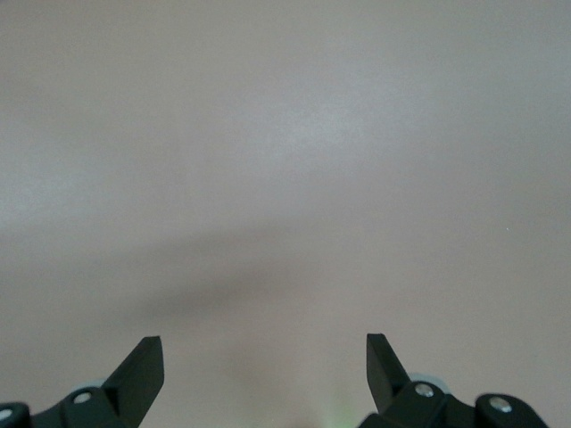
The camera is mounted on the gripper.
the surface at column 486, row 247 z-depth ... 65.6 cm
sensor-to-surface at column 3, row 256 distance ... 63.9 cm
distance from camera to the surface at column 529, row 157 ... 63.8 cm
distance camera to the surface at column 102, row 294 ... 65.3 cm
the surface at column 338, row 43 camera depth ... 61.0 cm
spatial distance the surface at column 529, row 157 to the surface at column 338, row 43 ... 41.2 cm
the surface at column 394, row 166 depth (from camera) ... 63.6 cm
the surface at column 488, row 317 camera range ... 67.2 cm
